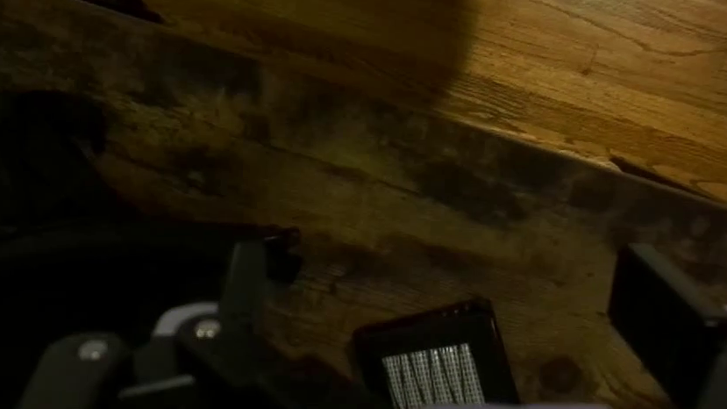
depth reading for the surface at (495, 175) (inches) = 16.1
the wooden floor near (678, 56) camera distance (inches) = 44.7
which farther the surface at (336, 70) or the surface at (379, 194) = surface at (336, 70)
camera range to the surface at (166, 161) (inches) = 17.0
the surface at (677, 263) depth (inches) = 16.0
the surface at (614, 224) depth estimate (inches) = 15.9
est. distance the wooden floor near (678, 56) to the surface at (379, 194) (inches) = 36.2
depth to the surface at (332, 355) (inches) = 17.3
